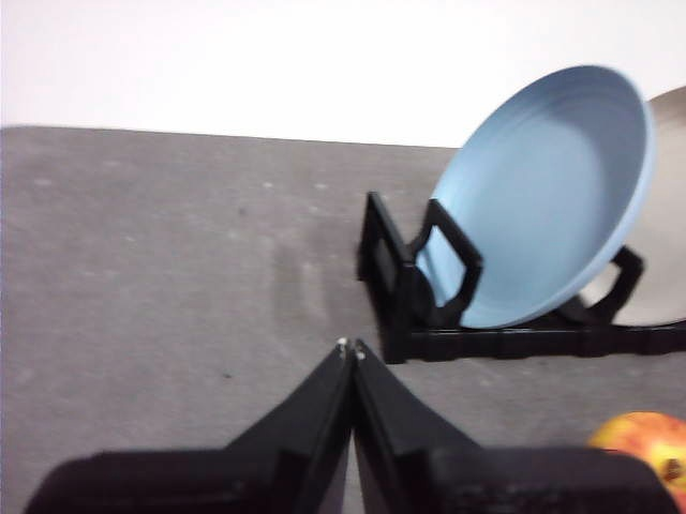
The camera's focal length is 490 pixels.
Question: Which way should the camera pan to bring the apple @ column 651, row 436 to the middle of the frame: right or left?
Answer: Right.

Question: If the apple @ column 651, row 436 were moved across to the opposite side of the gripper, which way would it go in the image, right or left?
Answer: Left.

